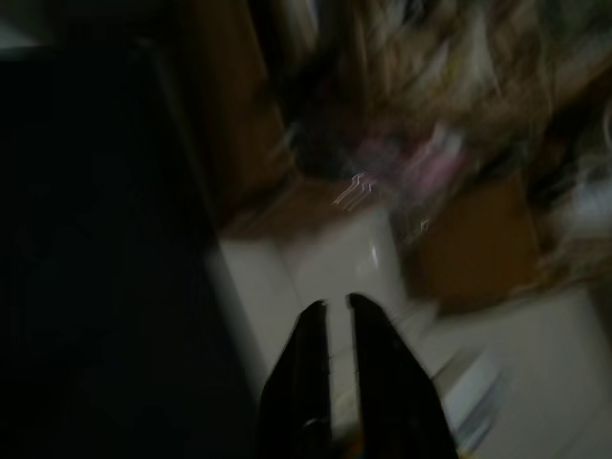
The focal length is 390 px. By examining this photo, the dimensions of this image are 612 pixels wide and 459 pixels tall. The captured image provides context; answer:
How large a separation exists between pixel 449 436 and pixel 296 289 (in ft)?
2.549

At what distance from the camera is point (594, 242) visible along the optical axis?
0.825 m

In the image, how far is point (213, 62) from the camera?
71.8 centimetres

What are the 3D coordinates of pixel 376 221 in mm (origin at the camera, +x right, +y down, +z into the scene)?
(172, -10, 959)

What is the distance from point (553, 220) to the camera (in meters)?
0.806

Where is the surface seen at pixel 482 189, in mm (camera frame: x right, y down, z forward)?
(382, -77, 839)

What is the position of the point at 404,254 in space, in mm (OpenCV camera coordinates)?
(245, 74, 965)

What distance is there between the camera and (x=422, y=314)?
946 mm

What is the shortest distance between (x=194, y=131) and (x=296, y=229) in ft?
0.978

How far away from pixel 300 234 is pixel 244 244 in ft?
0.430

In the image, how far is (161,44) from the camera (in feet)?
2.588

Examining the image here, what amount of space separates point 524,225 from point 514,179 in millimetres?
99

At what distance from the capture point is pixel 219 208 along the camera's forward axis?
31.37 inches

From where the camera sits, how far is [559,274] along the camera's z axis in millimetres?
828

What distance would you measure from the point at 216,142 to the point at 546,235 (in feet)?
2.299

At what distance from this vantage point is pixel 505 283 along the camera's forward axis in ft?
2.734

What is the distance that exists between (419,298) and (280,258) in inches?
14.56

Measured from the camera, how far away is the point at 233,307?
30.61 inches
